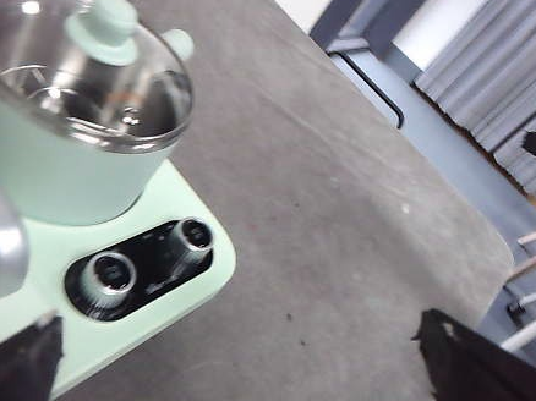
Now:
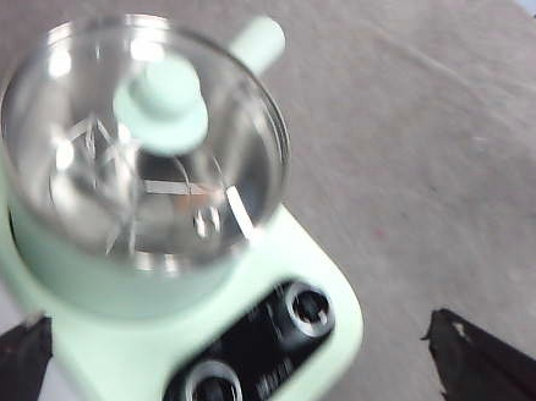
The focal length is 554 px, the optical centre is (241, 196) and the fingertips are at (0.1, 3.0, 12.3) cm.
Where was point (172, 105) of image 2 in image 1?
[116, 24]
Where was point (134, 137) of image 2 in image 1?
[79, 46]
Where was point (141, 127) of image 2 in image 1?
[85, 42]
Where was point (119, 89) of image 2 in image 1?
[71, 17]
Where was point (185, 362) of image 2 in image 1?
[87, 256]
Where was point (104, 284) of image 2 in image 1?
[37, 153]
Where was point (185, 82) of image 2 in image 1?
[126, 16]
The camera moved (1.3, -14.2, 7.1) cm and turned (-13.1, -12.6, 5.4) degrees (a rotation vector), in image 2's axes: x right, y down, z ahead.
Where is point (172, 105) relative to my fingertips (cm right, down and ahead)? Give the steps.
Same point in image 1: (116, 24)
Lens distortion: small
With the camera's turn undone = (116, 24) rotated by (13.1, 12.6, -5.4) degrees = (211, -113)
Parallax in y = -113 - 105 = -218 px
Pixels from centre = -113 - 196 = -309 px
Depth = (focal length * move down - pixels from centre * move ahead) / parallax = (554 * (-14.2) - (-309) * 7.1) / (-218) = (-7866.8 - (-2193.9)) / (-218) = -5672.9 / (-218) = 26.0 cm
Right of the camera = (x - centre x) * depth / focal length = (172 - 241) * 26.0 / 554 = -3.2 cm
Down from the camera = (y - centre y) * depth / focal length = (105 - 196) * 26.0 / 554 = -4.3 cm
From the fingertips = (right, down, depth) - fingertips = (-3.2, -4.3, 26.0) - (0.1, 3.0, 12.3) = (-3.3, -7.3, 13.7) cm
Would closing now pinch that exact spot? no
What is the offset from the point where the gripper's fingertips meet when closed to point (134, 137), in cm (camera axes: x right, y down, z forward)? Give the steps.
Same point in image 1: (79, 46)
Lens distortion: small
With the camera's turn undone = (79, 46) rotated by (13.1, 12.6, -5.4) degrees = (177, -80)
Parallax in y = -80 - 137 = -217 px
Pixels from centre = -80 - 196 = -276 px
Depth = (focal length * move down - pixels from centre * move ahead) / parallax = (554 * (-14.2) - (-276) * 7.1) / (-217) = (-7866.8 - (-1959.6)) / (-217) = -5907.2 / (-217) = 27.2 cm
Right of the camera = (x - centre x) * depth / focal length = (134 - 241) * 27.2 / 554 = -5.3 cm
Down from the camera = (y - centre y) * depth / focal length = (137 - 196) * 27.2 / 554 = -2.9 cm
From the fingertips = (right, down, depth) - fingertips = (-5.3, -2.9, 27.2) - (0.1, 3.0, 12.3) = (-5.4, -5.9, 14.9) cm
Would closing now pinch that exact spot? no
